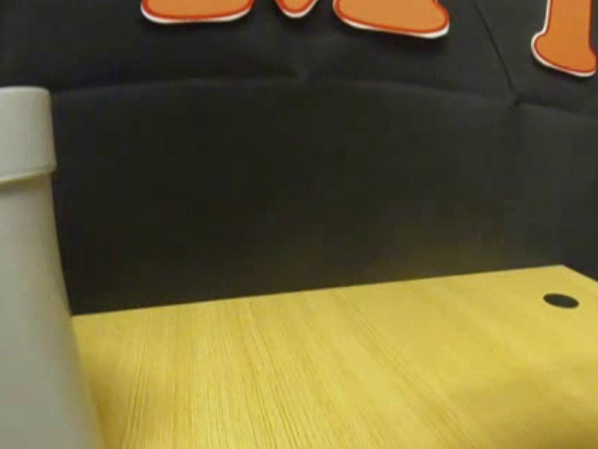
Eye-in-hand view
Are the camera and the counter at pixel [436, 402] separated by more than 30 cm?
Yes.
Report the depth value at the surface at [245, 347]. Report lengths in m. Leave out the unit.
0.49
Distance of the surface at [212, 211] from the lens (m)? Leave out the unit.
0.56
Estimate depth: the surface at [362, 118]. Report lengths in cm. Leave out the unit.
55
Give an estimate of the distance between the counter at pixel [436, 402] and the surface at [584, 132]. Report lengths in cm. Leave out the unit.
56
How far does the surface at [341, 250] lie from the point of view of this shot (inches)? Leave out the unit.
25
